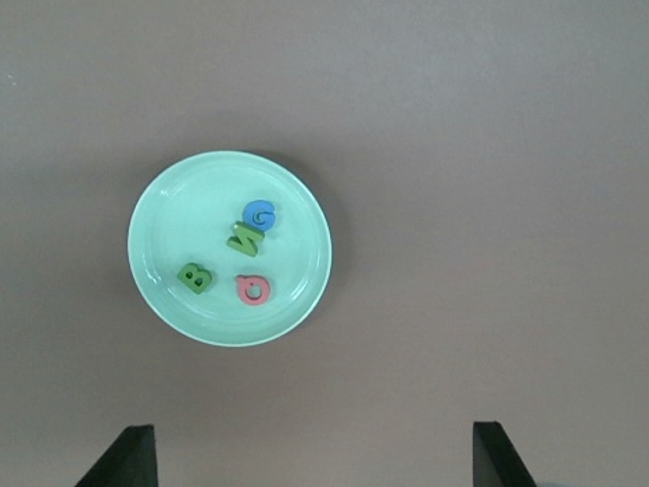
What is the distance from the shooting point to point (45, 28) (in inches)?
19.86

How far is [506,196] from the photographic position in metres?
0.536

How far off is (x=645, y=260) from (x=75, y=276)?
0.597 m

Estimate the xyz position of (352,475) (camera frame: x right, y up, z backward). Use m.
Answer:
(0.033, -0.268, -0.621)

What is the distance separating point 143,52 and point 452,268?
0.370 meters

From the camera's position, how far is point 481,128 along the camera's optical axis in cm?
52.0

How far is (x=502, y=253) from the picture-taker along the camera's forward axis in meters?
0.551

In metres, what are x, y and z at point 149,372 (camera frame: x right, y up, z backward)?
(-0.189, -0.140, -0.591)

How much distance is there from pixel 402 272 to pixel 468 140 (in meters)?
0.149

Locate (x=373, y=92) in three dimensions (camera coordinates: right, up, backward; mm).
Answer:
(48, 146, -514)

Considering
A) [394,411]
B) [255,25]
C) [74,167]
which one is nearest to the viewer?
[255,25]

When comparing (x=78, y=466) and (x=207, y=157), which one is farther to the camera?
(x=78, y=466)

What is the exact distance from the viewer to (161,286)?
0.553m

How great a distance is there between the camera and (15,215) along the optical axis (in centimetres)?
54.9

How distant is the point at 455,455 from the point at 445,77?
41.9cm

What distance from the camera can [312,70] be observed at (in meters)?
0.510

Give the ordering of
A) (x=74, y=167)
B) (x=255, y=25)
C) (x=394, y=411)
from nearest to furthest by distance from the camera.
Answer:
(x=255, y=25)
(x=74, y=167)
(x=394, y=411)

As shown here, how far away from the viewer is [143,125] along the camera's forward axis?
1.723ft

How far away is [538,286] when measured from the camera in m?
0.560

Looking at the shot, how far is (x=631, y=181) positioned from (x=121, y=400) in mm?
590

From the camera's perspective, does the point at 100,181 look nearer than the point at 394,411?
Yes

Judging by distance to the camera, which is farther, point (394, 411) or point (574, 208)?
point (394, 411)

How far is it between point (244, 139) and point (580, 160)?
0.336m
